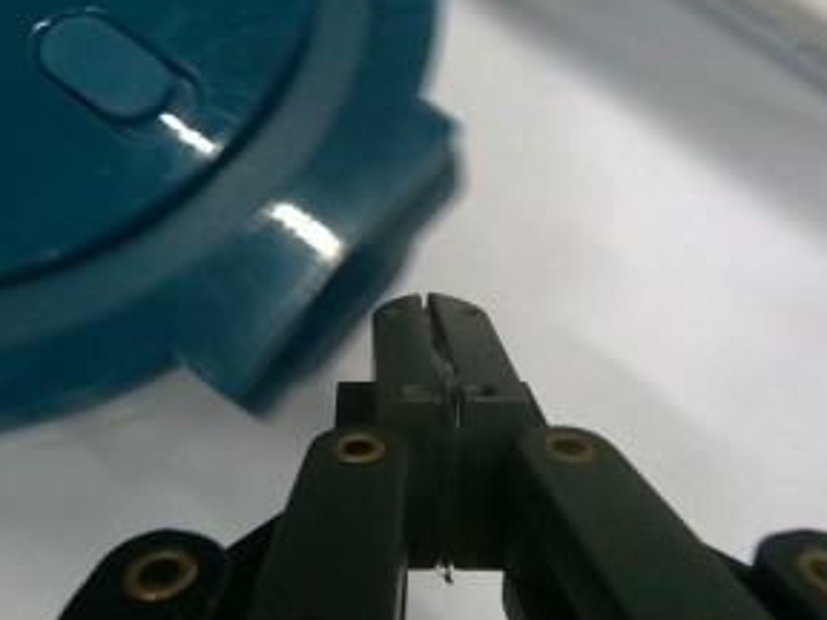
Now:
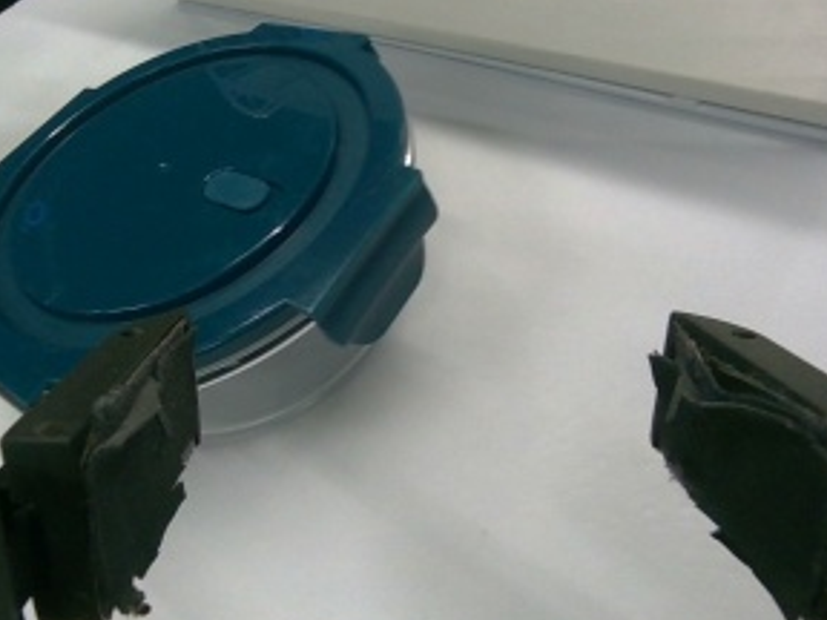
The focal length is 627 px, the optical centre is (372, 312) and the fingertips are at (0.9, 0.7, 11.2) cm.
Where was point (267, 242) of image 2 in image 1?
[155, 202]
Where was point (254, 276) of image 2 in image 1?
[122, 272]
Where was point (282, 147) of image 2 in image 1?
out of view
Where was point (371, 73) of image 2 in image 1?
out of view
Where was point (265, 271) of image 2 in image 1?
[145, 268]
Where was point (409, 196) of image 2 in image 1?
[427, 173]
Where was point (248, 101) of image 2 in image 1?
out of view
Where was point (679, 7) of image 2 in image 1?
out of view
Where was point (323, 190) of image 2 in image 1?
[271, 113]
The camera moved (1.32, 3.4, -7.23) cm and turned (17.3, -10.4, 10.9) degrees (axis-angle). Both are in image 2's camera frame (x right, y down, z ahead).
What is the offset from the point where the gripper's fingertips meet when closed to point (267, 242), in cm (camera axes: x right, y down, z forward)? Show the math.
In image 1: (155, 202)
Lens distortion: small
Without the rotation = (155, 202) rotated by (-17.3, 10.4, -10.9) degrees = (278, 424)
Parallax in y = 424 - 242 = 182 px
Pixels from centre = 424 - 312 = 112 px
Depth = (focal length * move down - pixels from centre * move ahead) / parallax = (627 * 3.4 - 112 * (-7.23)) / 182 = (2131.8 - (-809.76)) / 182 = 2941.56 / 182 = 16.2 cm
Right of the camera = (x - centre x) * depth / focal length = (267 - 372) * 16.2 / 627 = -2.7 cm
Down from the camera = (y - centre y) * depth / focal length = (242 - 312) * 16.2 / 627 = -1.8 cm
Offset = (right, down, depth) - fingertips = (-2.7, -1.8, 16.2) - (0.9, 0.7, 11.2) = (-3.6, -2.5, 5.0) cm
Between the fingers? no
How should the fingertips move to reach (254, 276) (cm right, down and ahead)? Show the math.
In image 1: (122, 272)
Lens distortion: small
Without the rotation = (122, 272) rotated by (-17.3, 10.4, -10.9) degrees = (255, 498)
Parallax in y = 498 - 276 = 222 px
Pixels from centre = 498 - 312 = 186 px
Depth = (focal length * move down - pixels from centre * move ahead) / parallax = (627 * 3.4 - 186 * (-7.23)) / 222 = (2131.8 - (-1344.78)) / 222 = 3476.58 / 222 = 15.7 cm
Right of the camera = (x - centre x) * depth / focal length = (254 - 372) * 15.7 / 627 = -3.0 cm
Down from the camera = (y - centre y) * depth / focal length = (276 - 312) * 15.7 / 627 = -0.9 cm
Offset = (right, down, depth) - fingertips = (-3.0, -0.9, 15.7) - (0.9, 0.7, 11.2) = (-3.9, -1.6, 4.5) cm
Between the fingers? no
